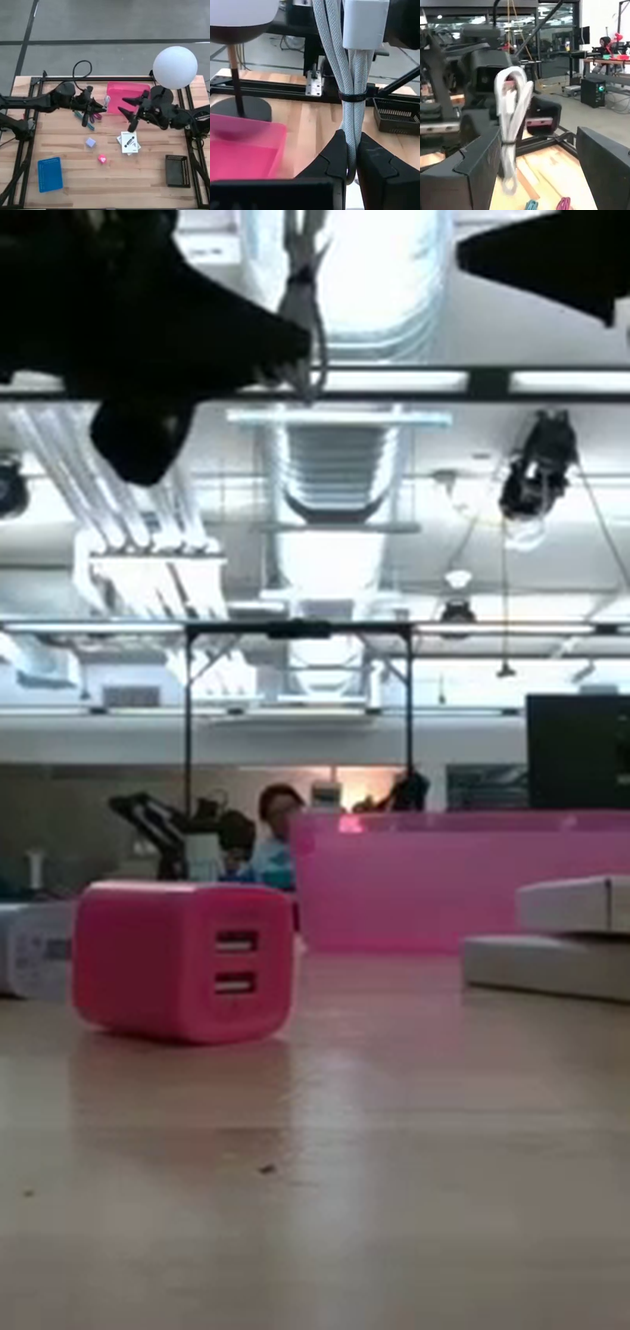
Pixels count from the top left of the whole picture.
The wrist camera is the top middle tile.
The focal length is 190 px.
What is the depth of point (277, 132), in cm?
40.8
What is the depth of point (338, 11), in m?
0.078
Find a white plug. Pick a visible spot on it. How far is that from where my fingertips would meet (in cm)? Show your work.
Where the fingertips would meet: at (351, 139), depth: about 11.0 cm
White plug: at (366, 21), depth: about 7.7 cm
Ahead = object depth - fingertip depth = 7.7 - 11.0 = -3.3 cm
Right of the fingertips: about 0.3 cm
Down from the fingertips: about -5.4 cm
Distance = sqrt(ahead^2 + right^2 + down^2) = sqrt((-3.3)^2 + 0.3^2 + (-5.4)^2) = 6.3 cm
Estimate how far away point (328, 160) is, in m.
0.070
